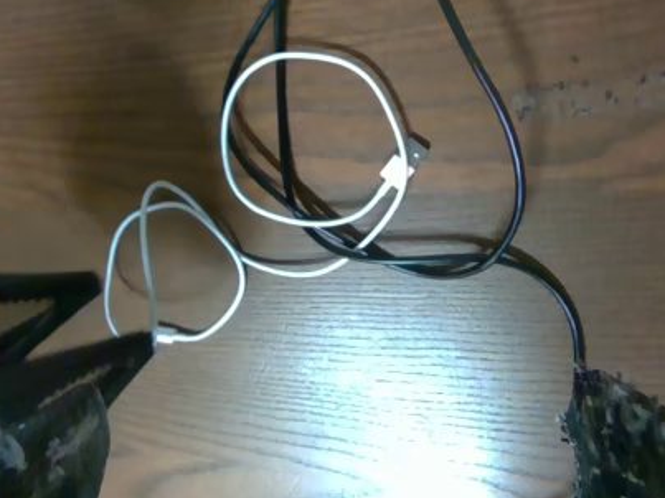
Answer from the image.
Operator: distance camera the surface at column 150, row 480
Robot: 39.4 centimeters
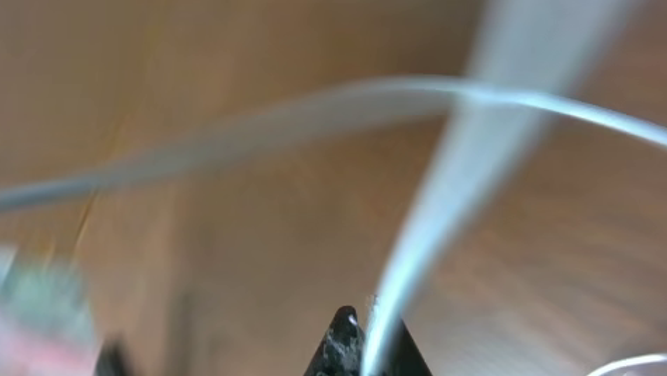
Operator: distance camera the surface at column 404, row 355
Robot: 7.1 centimeters
